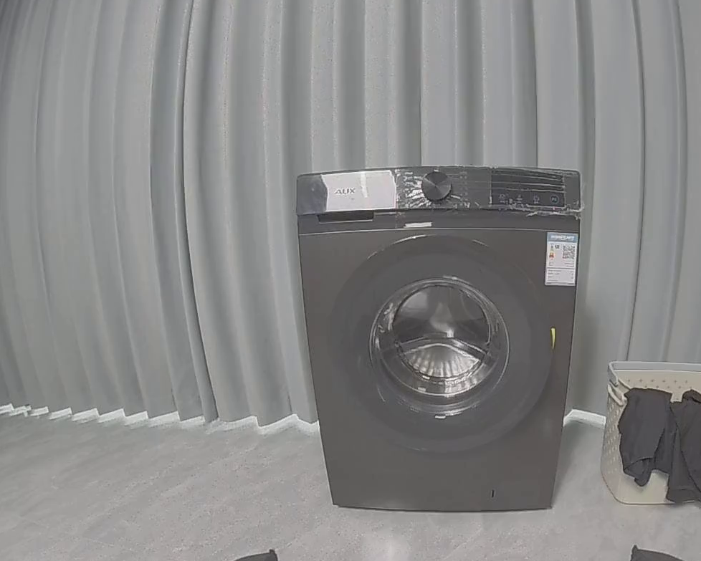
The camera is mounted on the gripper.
depth reading for point [288, 361] ... 1473 mm
depth reading for point [388, 173] ... 780 mm
depth reading for point [442, 72] ... 1223 mm
